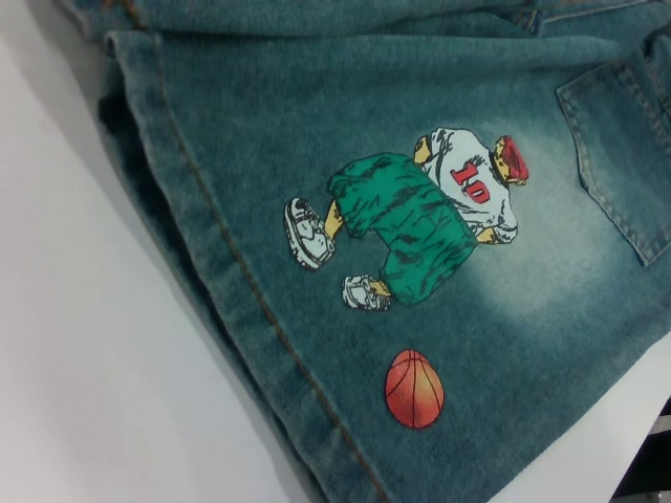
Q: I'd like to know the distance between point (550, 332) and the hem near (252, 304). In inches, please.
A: ~6.2 in
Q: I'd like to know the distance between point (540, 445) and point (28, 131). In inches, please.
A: ~8.5 in
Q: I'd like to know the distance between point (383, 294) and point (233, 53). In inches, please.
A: ~3.8 in
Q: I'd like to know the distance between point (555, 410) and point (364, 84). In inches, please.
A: ~6.2 in
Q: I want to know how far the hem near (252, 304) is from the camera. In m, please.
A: ~0.191 m
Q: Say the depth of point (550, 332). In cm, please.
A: ~28.7 cm
